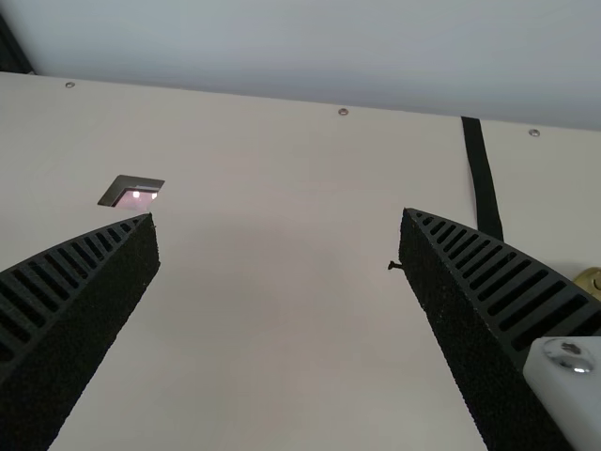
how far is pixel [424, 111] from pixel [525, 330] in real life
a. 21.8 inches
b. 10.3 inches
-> a. 21.8 inches
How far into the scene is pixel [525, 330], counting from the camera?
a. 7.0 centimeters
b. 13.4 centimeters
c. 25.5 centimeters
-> a. 7.0 centimeters
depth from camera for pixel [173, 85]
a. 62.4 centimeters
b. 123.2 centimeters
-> a. 62.4 centimeters
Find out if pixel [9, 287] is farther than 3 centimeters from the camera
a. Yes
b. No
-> a. Yes
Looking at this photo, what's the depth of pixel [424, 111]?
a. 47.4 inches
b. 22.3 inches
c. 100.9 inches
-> b. 22.3 inches
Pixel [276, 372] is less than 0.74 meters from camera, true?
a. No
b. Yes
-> b. Yes
